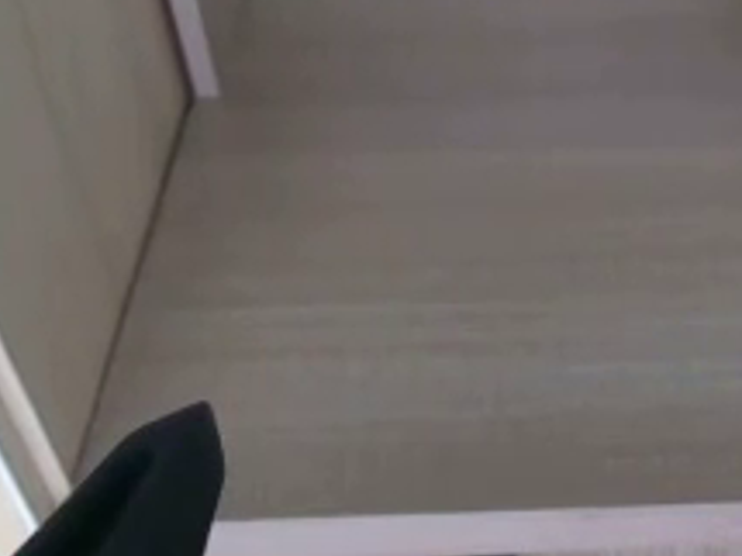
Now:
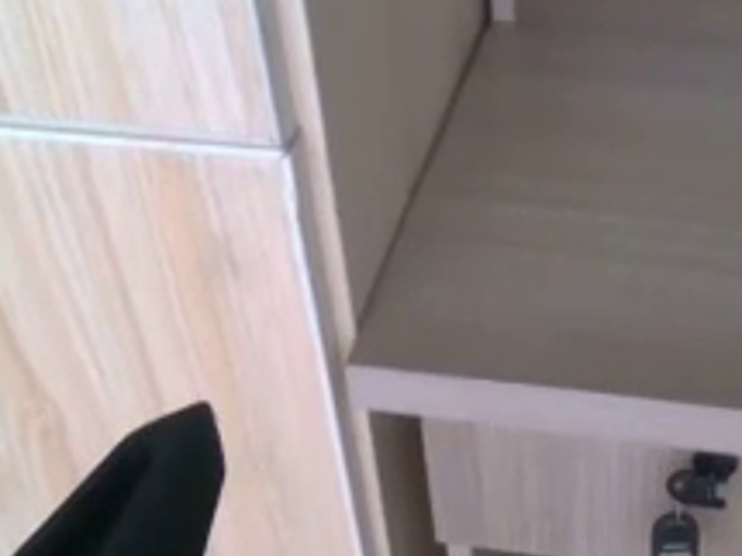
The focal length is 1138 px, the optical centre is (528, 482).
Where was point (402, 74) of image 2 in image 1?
[79, 188]
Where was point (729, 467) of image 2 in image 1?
out of view
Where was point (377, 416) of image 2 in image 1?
out of view
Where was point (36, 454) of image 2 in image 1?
out of view
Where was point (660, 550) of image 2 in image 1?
out of view
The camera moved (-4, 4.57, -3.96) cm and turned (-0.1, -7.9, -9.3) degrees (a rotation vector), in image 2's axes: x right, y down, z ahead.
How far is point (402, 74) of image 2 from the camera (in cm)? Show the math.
Same point in image 1: (79, 188)
Lens distortion: small
Without the rotation = (79, 188) rotated by (0.1, 7.9, 9.3) degrees = (302, 144)
Shift in x = 302 − 402 = -100 px
Pixels from centre = 302 − 528 = -226 px
Depth = (focal length × move right − pixels from centre × move ahead) / shift = (1138 × (-4) − (-226) × (-3.96)) / (-100) = (-4552 − 894.96) / (-100) = -5446.96 / (-100) = 54.5 cm
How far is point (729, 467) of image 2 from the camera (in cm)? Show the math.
Same point in image 1: out of view, so can't triangulate
Estimated depth ≈ 52.0 cm
